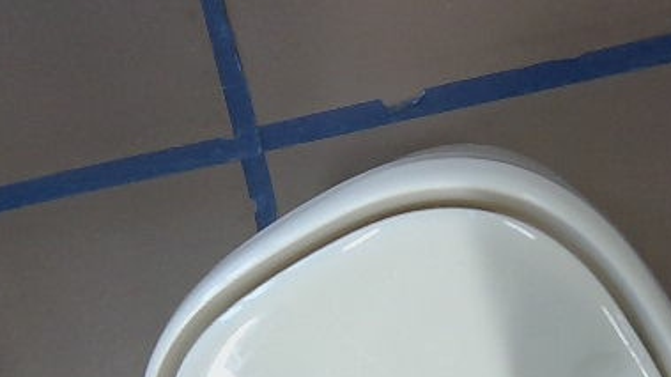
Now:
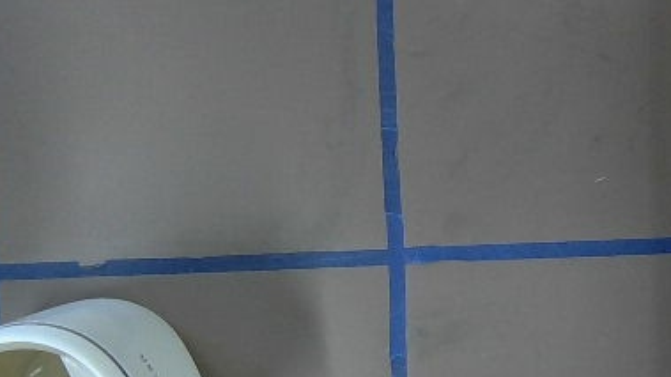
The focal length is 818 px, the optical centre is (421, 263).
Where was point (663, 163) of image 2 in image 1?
out of view
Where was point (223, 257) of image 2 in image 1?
[614, 49]
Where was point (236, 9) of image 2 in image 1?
out of view
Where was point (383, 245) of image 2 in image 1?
out of view
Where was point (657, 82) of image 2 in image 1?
out of view
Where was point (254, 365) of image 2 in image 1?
out of view
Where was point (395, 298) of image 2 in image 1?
out of view
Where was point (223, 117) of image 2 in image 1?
out of view
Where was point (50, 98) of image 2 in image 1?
out of view
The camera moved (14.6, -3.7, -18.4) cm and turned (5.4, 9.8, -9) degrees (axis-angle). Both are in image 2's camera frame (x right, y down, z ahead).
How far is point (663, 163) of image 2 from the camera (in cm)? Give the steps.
Match in image 1: out of view, so can't triangulate
Depth by eye: about 49.5 cm
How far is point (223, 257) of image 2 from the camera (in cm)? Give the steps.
Match in image 1: (614, 49)
Lens distortion: small
Without the rotation = (614, 49) rotated by (-5.4, -9.8, 9) degrees = (493, 155)
Shift in x = 493 - 223 = 270 px
Pixels from centre = 493 - 421 = 72 px
Depth = (focal length * move right - pixels from centre * move ahead) / shift = (818 * 14.6 - 72 * (-18.4)) / 270 = (11942.8 - (-1324.8)) / 270 = 13267.6 / 270 = 49.1 cm
